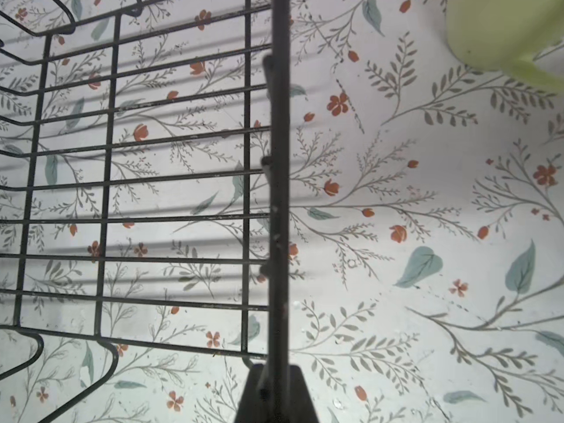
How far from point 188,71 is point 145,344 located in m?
0.218

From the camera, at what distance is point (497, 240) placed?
0.195 meters

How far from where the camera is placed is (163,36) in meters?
0.267

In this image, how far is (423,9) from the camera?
0.731 ft

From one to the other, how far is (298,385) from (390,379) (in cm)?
14.8

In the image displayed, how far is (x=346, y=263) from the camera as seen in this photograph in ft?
0.697

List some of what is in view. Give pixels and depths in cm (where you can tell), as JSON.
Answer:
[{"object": "yellow-green mug", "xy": [541, 8], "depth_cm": 13.8}, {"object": "dish rack", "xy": [279, 188]}]

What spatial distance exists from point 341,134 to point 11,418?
365 mm

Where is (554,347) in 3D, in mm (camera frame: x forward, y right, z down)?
(182, 168, 78)

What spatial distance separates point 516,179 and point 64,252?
36.2 cm

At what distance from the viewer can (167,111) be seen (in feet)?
0.839

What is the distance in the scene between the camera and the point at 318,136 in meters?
0.227

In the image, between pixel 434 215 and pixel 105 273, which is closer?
pixel 434 215

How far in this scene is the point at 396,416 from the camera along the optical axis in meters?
0.195

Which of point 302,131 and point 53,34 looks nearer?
point 302,131

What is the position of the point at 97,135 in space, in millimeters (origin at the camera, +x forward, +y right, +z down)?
(268, -170, -65)

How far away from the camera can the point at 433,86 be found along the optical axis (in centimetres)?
21.5
